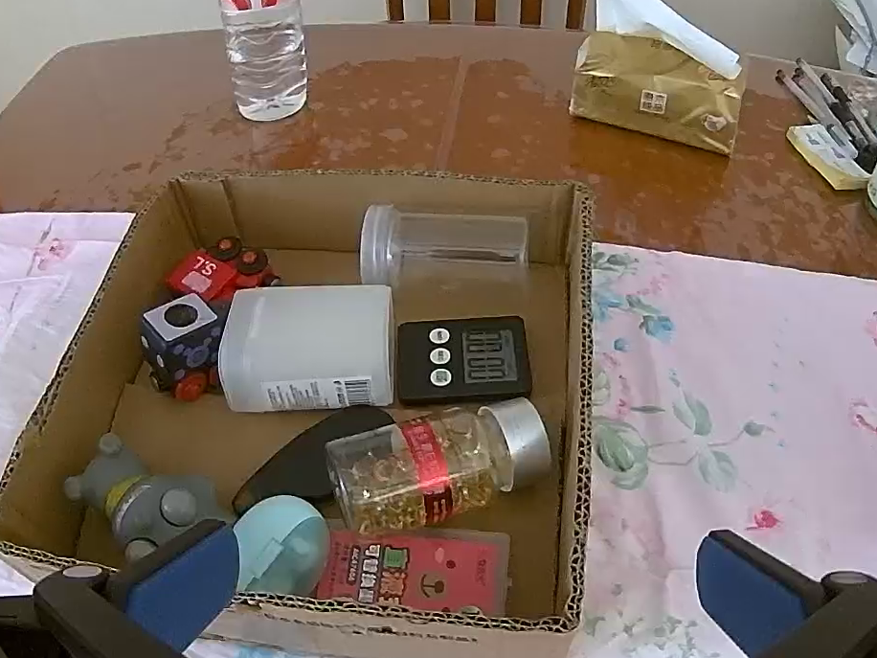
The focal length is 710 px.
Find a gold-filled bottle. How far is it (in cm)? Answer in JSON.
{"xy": [437, 462], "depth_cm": 28.9}
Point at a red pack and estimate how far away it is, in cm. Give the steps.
Position in the image: (414, 566)
Edges: (326, 564), (506, 576)
Span in the image = √((506 - 326)² + (576 - 564)²) = 180 px
Real span ≈ 8.0 cm
Depth = focal length · real span / span in the image = 710 · 8.0 / 180 = 31.6 cm
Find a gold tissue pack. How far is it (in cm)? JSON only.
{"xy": [657, 88], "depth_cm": 49.5}
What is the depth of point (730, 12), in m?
1.190
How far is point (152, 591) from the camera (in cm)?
9.8
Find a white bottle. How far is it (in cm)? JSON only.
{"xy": [307, 345], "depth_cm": 33.5}
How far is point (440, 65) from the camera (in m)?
0.595
